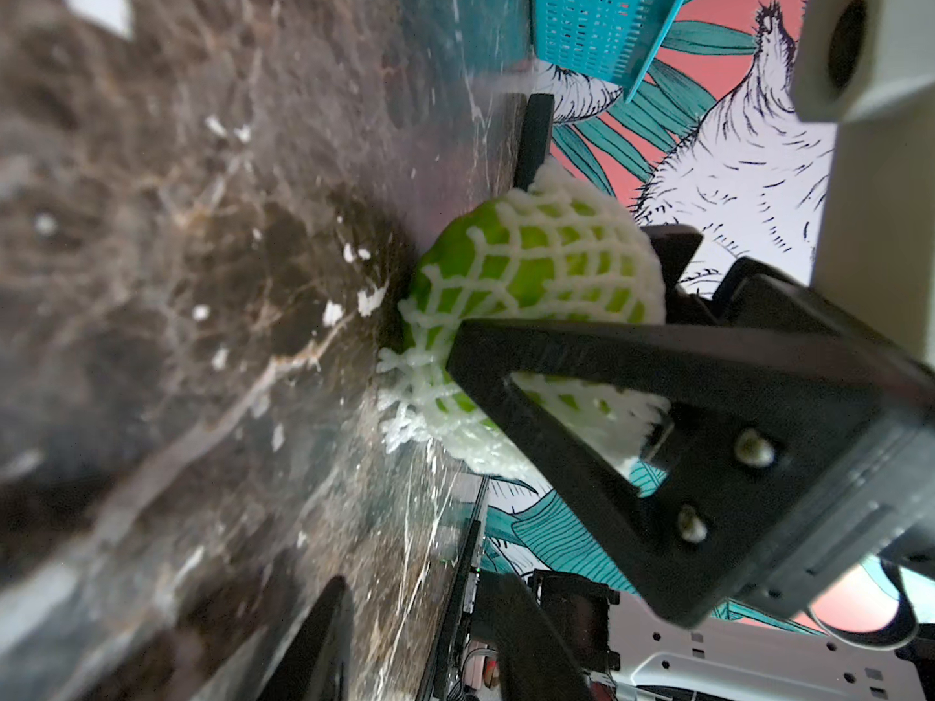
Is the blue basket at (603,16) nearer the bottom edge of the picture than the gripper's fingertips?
no
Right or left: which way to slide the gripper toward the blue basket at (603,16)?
right
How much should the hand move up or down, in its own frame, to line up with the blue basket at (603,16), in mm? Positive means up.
153
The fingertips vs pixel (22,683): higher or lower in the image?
higher
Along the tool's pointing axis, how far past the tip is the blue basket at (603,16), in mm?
358
